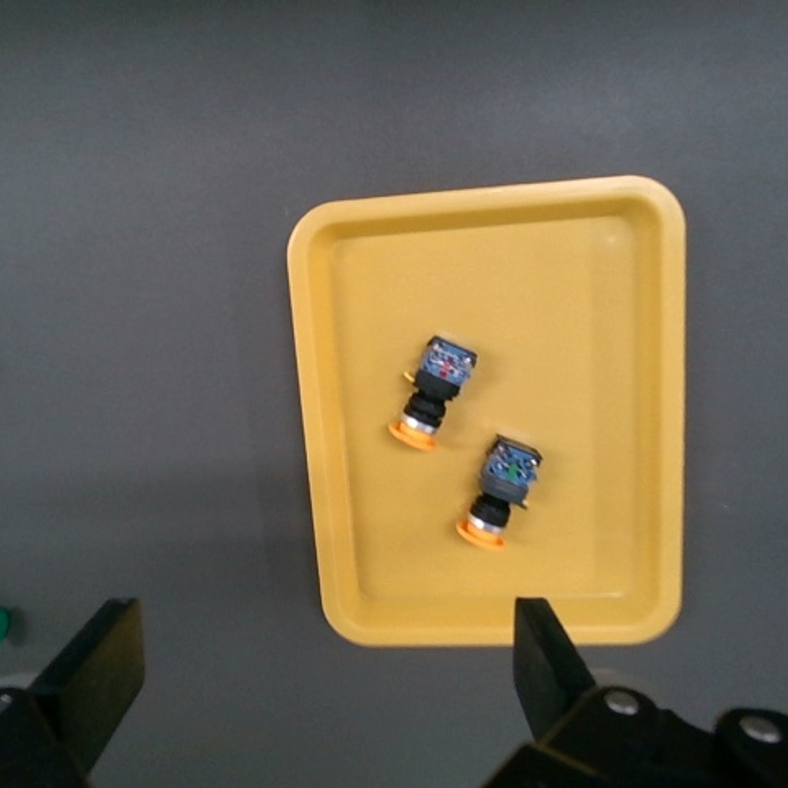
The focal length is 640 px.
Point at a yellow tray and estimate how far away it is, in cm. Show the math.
Location: (600, 265)
Edges: (485, 189), (491, 646)
Apparent span = sqrt((491 - 485)^2 + (646 - 189)^2) = 457 px
True span: about 33.4 cm
Distance = focal length * true span / apparent span = 640 * 33.4 / 457 = 46.8 cm
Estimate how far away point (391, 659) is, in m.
0.528
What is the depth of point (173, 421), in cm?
51.3
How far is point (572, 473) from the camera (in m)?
0.476
